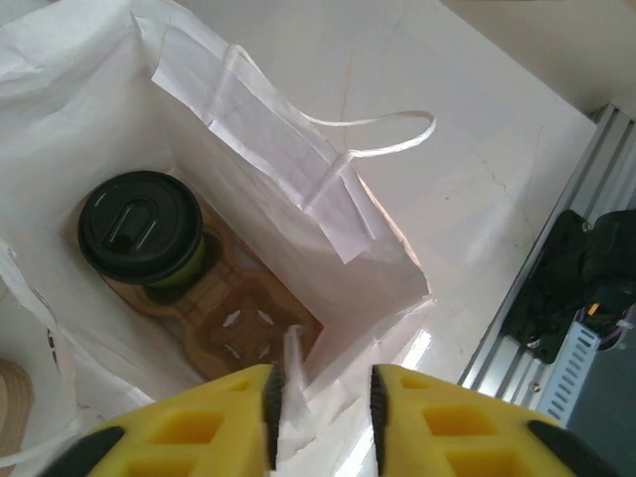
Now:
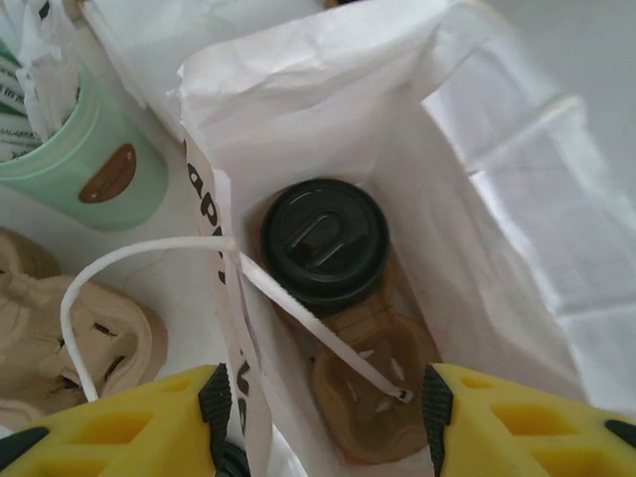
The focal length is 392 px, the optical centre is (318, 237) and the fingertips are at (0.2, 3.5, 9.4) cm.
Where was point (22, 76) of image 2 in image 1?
out of view
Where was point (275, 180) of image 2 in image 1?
[71, 187]
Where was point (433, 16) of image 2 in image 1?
[120, 7]
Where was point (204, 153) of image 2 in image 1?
out of view
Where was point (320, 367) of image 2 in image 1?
[190, 340]
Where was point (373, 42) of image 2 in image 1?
[76, 39]
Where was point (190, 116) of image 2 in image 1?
out of view
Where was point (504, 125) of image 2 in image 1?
[211, 81]
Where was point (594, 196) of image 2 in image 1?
[279, 112]
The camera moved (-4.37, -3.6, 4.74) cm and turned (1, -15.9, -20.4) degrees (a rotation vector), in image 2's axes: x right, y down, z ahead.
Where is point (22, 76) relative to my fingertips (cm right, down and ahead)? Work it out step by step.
Same point in image 1: out of view, so can't triangulate
Estimated depth ≈ 18.8 cm
Right of the camera ≈ -14.4 cm
Down from the camera ≈ -7.9 cm
From the fingertips = (right, down, depth) - fingertips = (-14.4, -7.9, 18.8) - (0.2, 3.5, 9.4) = (-14.6, -11.4, 9.4) cm
Would closing now pinch that exact spot? no
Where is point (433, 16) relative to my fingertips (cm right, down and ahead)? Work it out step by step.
Same point in image 1: (120, 7)
Lens distortion: small
Corrected for the turn = (120, 7) rotated by (-1, 15.9, 20.4) degrees = (323, -1)
Disparity in x = 323 - 433 = -110 px
Pixels from centre = 323 - 318 = 5 px
Depth = (focal length * move right - pixels from centre * move ahead) / disparity = (392 * (-4.37) - 5 * 4.74) / (-110) = (-1713.04 - 23.7) / (-110) = -1736.74 / (-110) = 15.8 cm
Right of the camera ≈ 4.7 cm
Down from the camera ≈ -9.1 cm
From the fingertips = (right, down, depth) - fingertips = (4.7, -9.1, 15.8) - (0.2, 3.5, 9.4) = (4.5, -12.6, 6.4) cm
Would closing now pinch that exact spot? no
